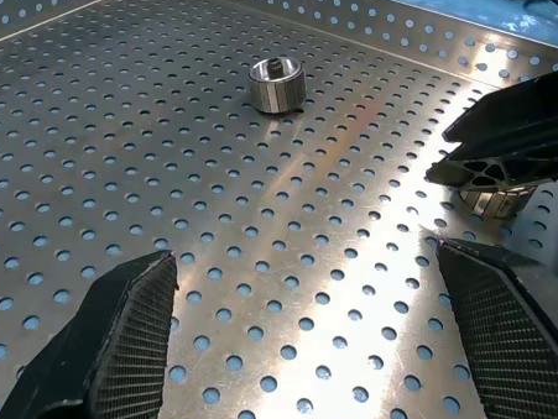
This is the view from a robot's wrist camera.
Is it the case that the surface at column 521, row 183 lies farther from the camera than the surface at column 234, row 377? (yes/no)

Yes

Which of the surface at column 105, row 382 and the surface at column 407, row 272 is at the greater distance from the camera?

The surface at column 407, row 272

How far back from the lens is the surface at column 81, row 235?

Approximately 225 mm

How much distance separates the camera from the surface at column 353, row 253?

Approximately 231 mm

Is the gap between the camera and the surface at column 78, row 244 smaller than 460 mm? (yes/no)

Yes

